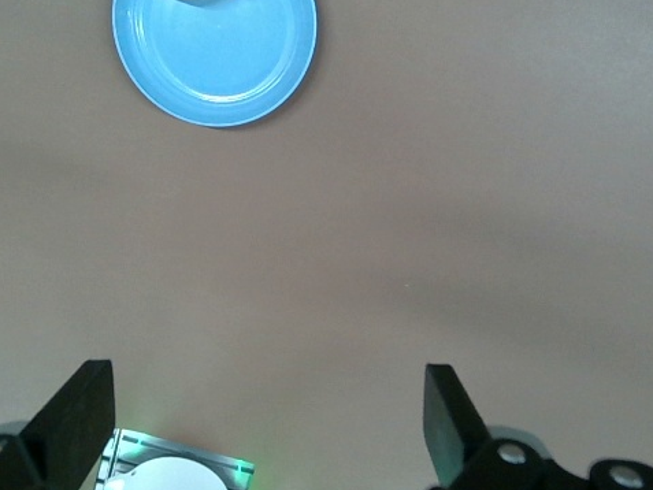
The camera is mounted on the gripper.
The lateral move that lines the hand up with the plate at 221,56 is 7.5 centimetres to the left.
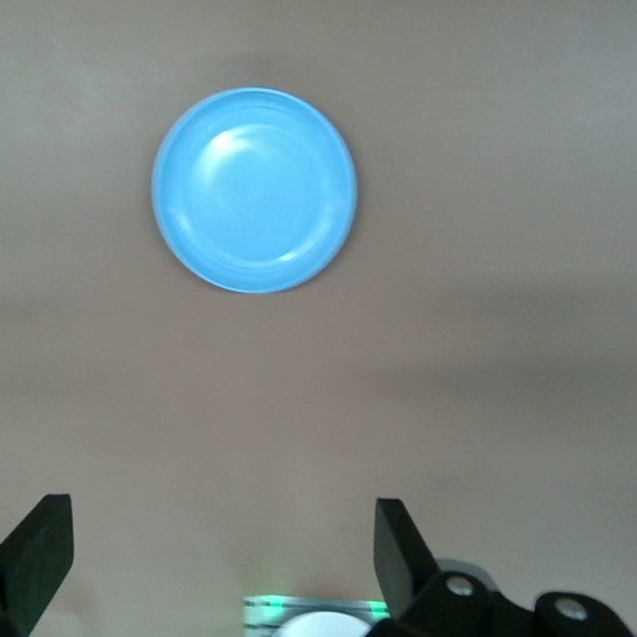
The lateral move that lines the hand up with the plate at 254,175 is 0.6 centimetres to the right.
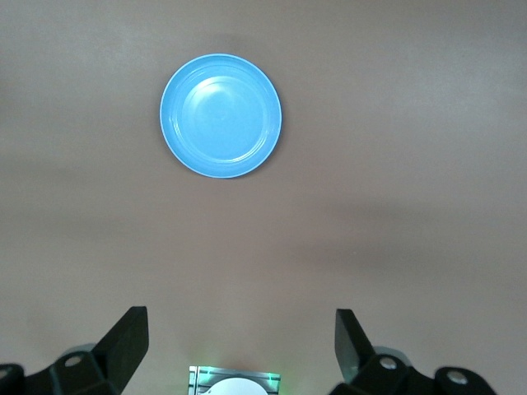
The lateral move that lines the hand up with the plate at 220,111 is 6.2 centimetres to the left.
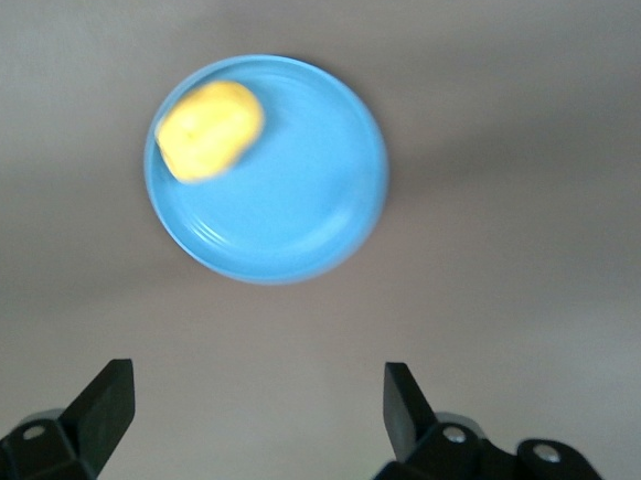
The lateral move that lines the hand up with the plate at 279,220 is 0.3 centimetres to the right.
